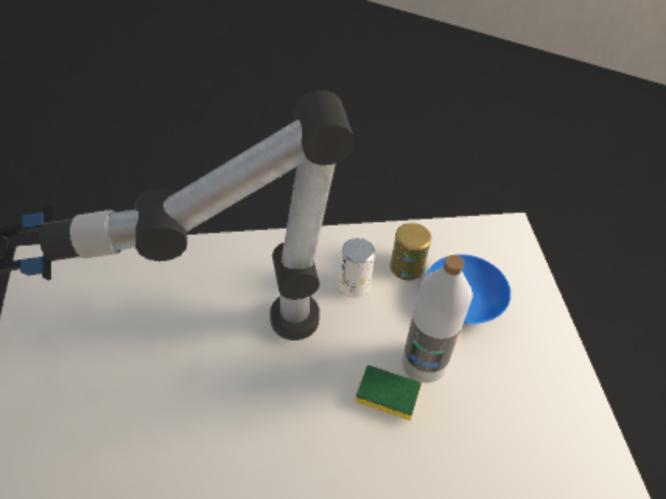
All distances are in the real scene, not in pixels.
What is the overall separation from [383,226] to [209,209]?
24.60 inches

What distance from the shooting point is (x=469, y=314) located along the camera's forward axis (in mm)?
1373

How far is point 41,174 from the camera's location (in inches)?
104.43

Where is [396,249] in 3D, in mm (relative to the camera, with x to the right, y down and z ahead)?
(130, 0, 1378)

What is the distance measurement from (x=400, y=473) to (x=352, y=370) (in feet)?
0.700

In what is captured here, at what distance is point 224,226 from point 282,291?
138.1 cm

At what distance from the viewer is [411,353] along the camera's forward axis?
1.227 m

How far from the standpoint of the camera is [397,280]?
1.426 m

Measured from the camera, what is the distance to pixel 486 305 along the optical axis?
138.9 cm

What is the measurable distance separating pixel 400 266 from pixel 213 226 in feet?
4.199

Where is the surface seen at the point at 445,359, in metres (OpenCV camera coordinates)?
(0.205, 0.201, 1.220)

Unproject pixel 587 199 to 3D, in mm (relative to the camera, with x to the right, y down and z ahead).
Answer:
(1033, -202, 2719)

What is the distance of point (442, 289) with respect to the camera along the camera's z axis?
42.56 inches

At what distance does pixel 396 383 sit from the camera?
123.5 cm

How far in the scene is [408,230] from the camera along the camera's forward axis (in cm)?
137.1

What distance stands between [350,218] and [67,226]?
5.459 ft

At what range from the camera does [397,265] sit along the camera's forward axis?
55.11 inches

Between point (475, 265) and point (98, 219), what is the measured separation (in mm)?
789
